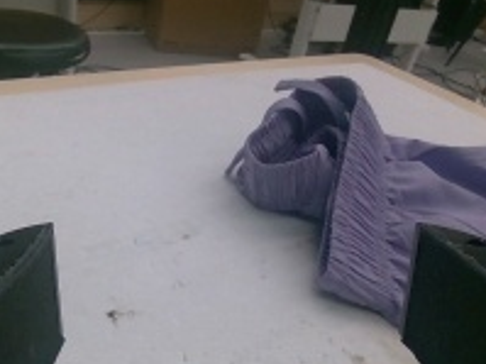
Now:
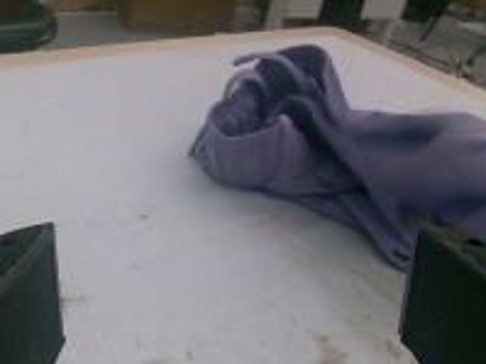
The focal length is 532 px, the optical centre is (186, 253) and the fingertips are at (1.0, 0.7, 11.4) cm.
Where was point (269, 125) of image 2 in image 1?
[306, 154]
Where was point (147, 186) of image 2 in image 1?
[189, 208]
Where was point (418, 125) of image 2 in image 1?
[455, 156]
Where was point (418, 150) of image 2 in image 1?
[451, 181]
